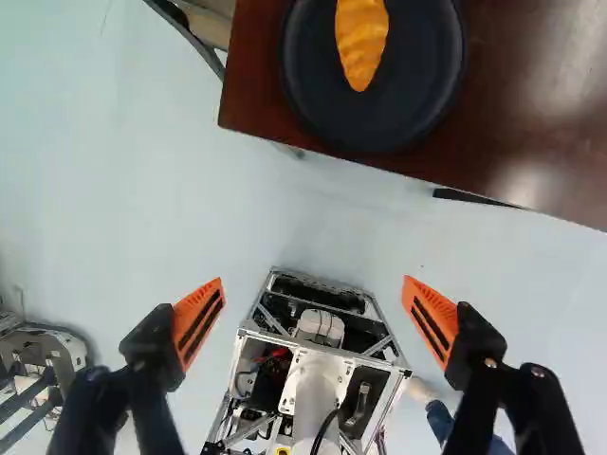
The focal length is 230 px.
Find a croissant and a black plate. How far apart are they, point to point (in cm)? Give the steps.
Croissant: at (360, 43), depth ≈ 27.6 cm
Black plate: at (398, 124), depth ≈ 33.4 cm
Gap across the image ≈ 10.0 cm
Depth gap = 33.4 − 27.6 = 5.8 cm
Straight-line distance = √(gap across the image² + depth gap²) = √(10.0² + 5.8²) = 11.6 cm
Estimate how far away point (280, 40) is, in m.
0.304
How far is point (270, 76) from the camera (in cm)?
32.9
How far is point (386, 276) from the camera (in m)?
1.144
